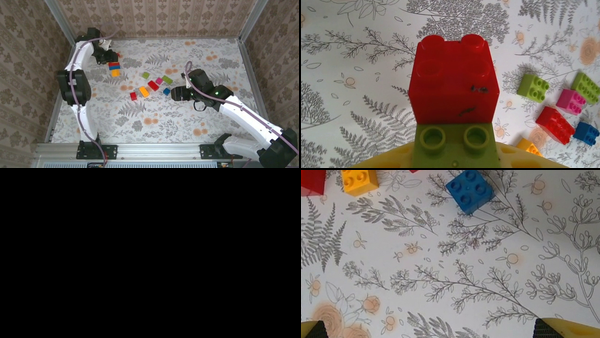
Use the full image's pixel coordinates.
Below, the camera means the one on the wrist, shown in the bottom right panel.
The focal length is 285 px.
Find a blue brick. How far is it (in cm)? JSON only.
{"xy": [469, 189], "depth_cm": 25.4}
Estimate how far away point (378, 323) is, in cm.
28.0
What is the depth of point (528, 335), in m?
0.233
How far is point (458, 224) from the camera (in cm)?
27.0
